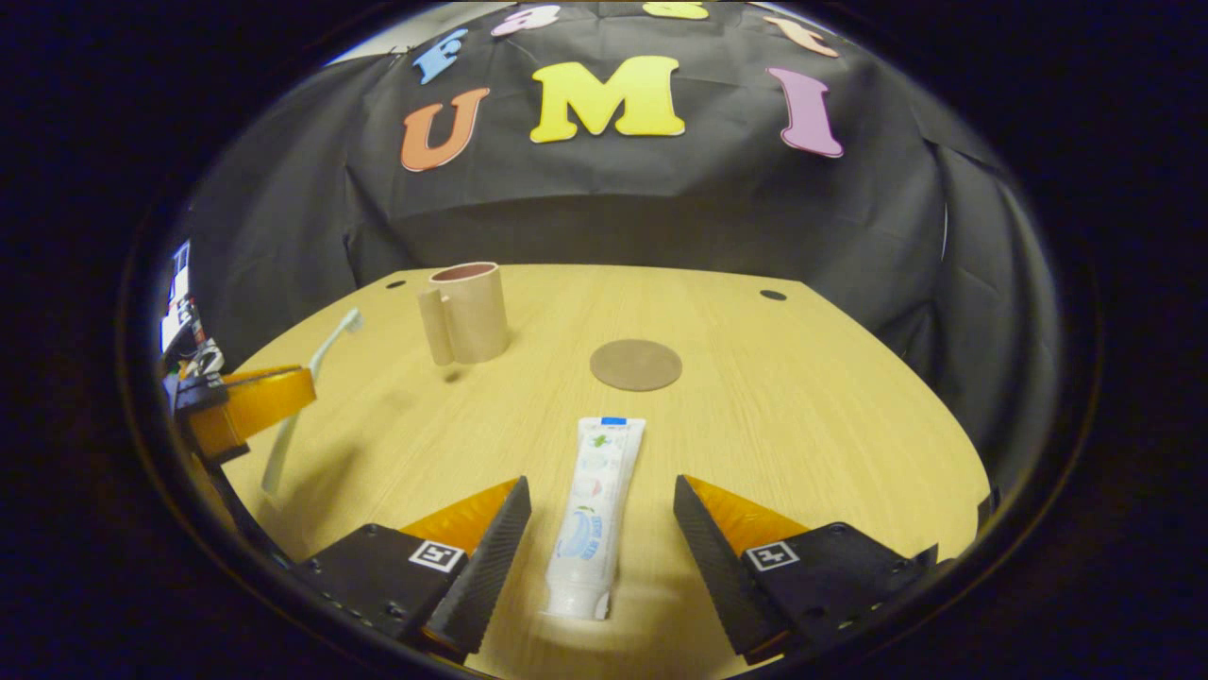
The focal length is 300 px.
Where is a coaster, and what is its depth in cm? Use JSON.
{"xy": [635, 365], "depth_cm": 28.9}
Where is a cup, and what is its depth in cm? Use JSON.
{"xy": [463, 314], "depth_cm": 26.5}
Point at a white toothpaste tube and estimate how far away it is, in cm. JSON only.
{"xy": [580, 569], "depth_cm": 9.2}
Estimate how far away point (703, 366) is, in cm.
28.6
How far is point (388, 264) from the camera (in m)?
0.721
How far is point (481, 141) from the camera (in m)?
0.533
